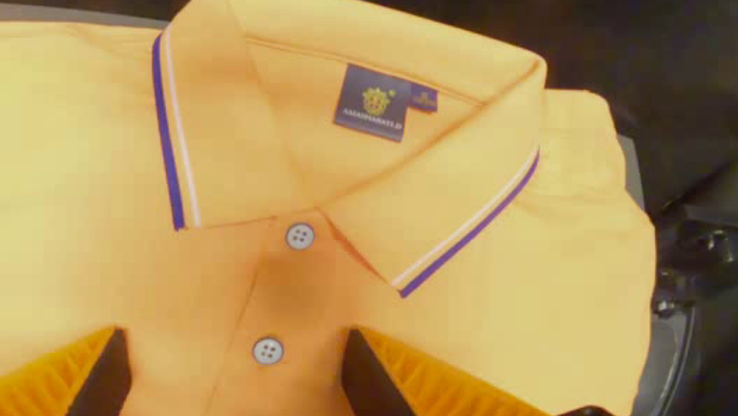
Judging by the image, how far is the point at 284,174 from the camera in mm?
197

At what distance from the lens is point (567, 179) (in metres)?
0.253

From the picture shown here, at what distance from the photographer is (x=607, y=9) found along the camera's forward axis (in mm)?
581

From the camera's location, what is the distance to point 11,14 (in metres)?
0.421

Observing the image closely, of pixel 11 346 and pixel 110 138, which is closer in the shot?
pixel 11 346

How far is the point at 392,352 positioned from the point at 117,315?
116 mm

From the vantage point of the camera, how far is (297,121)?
0.675 ft

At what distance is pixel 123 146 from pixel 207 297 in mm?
93

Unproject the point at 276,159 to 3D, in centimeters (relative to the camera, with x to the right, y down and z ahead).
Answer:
(-4.0, -2.4, 19.7)

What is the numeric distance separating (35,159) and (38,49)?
0.081 m

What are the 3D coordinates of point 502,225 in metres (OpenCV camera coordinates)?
(0.069, 0.011, 0.230)

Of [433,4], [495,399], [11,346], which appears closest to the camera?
[495,399]

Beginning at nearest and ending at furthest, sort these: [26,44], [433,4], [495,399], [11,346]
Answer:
[495,399], [11,346], [26,44], [433,4]

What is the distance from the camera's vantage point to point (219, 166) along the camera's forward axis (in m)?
0.191

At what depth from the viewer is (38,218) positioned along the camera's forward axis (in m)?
0.173

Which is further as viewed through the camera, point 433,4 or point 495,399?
point 433,4

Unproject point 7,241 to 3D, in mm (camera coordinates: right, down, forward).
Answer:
(-163, 21, 165)

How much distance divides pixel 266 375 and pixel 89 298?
0.283 feet

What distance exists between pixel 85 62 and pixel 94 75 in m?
0.013

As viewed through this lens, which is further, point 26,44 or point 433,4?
point 433,4

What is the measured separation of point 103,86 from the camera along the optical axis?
0.201 meters

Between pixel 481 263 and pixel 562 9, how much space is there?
0.570 metres

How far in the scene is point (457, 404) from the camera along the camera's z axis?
114 mm
